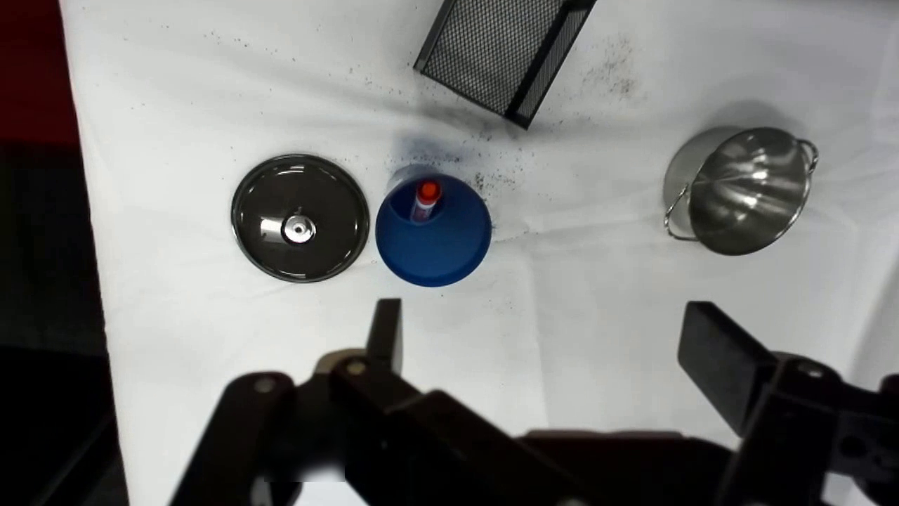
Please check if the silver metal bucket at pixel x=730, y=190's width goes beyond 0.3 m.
No.
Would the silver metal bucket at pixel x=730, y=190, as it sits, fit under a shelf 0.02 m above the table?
No.
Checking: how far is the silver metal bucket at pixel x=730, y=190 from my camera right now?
~0.509 m.
